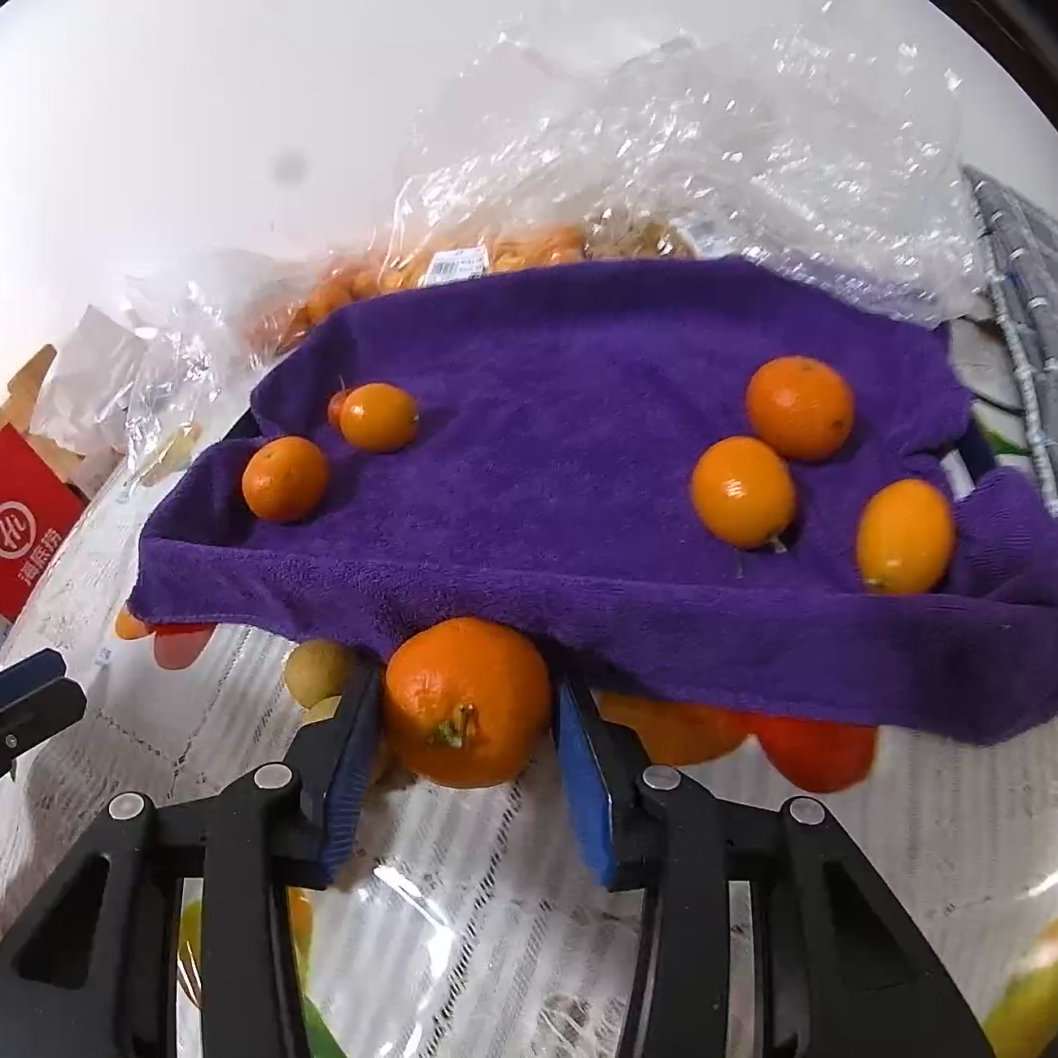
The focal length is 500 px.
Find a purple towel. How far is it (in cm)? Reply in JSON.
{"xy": [572, 395], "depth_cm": 21.3}
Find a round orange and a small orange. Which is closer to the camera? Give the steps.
Round orange: at (468, 692), depth: about 10.4 cm
Small orange: at (744, 497), depth: about 12.5 cm
Comparison: 10.4 < 12.5
Answer: round orange
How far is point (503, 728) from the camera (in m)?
0.103
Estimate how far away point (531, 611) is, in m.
0.119
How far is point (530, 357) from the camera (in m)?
0.245
